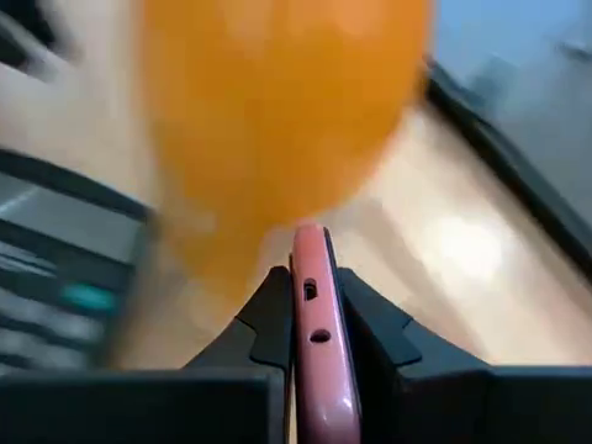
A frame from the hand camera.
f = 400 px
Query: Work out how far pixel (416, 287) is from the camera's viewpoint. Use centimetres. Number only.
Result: 25.6
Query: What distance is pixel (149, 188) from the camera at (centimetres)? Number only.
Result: 25.3
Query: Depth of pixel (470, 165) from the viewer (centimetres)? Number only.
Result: 31.8
